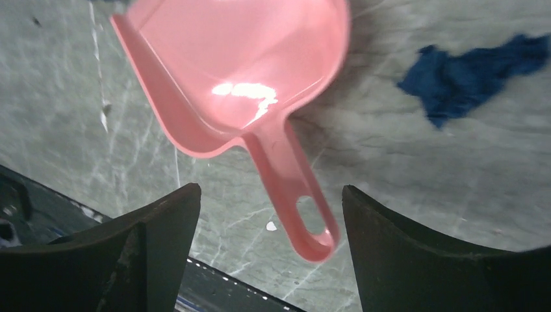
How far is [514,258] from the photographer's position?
4.2 centimetres

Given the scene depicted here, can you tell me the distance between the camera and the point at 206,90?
0.650ft

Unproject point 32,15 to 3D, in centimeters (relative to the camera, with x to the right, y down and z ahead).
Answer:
(-21.3, -11.9, 24.1)

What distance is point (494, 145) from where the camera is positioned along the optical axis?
0.144m

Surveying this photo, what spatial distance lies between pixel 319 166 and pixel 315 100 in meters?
0.044

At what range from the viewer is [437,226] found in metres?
0.170

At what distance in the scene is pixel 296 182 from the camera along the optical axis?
155mm

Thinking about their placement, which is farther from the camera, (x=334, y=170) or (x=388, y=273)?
(x=334, y=170)

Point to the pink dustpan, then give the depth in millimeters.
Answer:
(240, 59), 180 millimeters

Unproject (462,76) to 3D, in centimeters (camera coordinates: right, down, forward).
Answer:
(8.0, -3.5, 12.4)

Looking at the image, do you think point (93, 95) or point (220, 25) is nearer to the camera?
point (220, 25)

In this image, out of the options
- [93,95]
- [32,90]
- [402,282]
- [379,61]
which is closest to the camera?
[402,282]

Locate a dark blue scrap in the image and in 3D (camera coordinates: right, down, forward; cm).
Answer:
(475,71), at (8.7, -3.7, 12.5)

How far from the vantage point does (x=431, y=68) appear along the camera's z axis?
126 millimetres

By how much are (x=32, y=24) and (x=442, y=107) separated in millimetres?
328

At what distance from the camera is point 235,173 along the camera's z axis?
21.5 cm

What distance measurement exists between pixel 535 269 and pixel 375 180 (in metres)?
0.138

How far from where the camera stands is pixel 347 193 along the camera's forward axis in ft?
0.450

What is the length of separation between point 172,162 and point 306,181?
137mm
